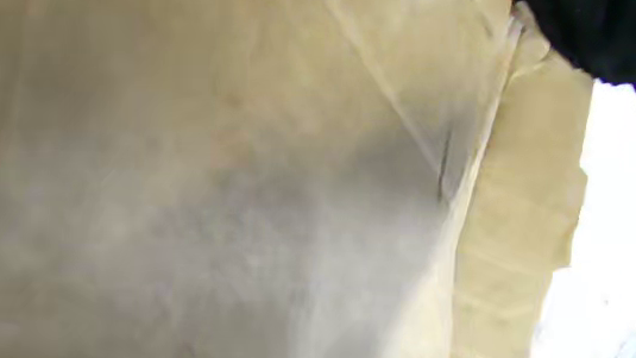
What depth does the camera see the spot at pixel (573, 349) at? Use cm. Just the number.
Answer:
46.4
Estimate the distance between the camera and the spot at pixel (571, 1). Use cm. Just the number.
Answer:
16.1
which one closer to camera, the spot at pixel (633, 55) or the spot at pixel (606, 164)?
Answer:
spot at pixel (633, 55)
